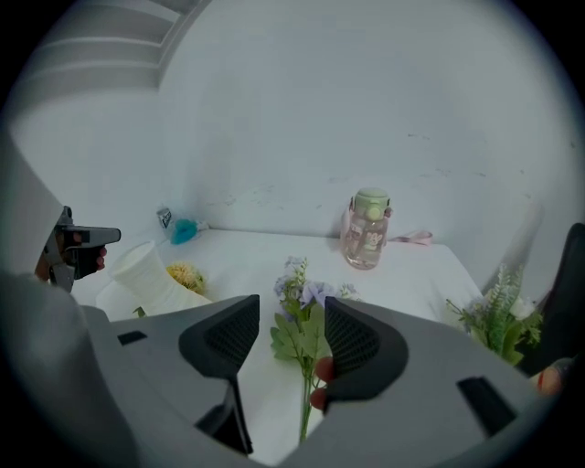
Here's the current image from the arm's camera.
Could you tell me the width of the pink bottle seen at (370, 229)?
Somewhere near 7.5 cm.
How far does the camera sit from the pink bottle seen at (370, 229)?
It's roughly 25.0 cm from the lens.
